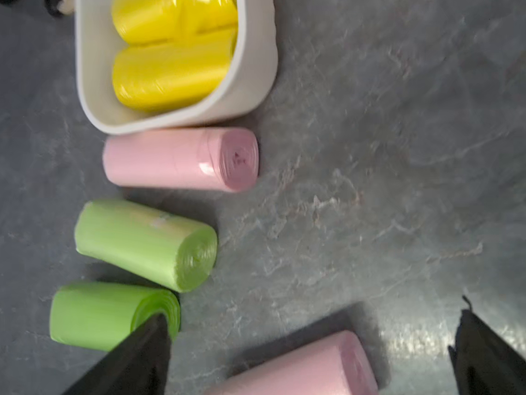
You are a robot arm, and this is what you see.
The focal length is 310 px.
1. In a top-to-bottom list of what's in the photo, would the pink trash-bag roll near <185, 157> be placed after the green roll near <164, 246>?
no
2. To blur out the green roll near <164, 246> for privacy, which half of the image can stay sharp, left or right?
right
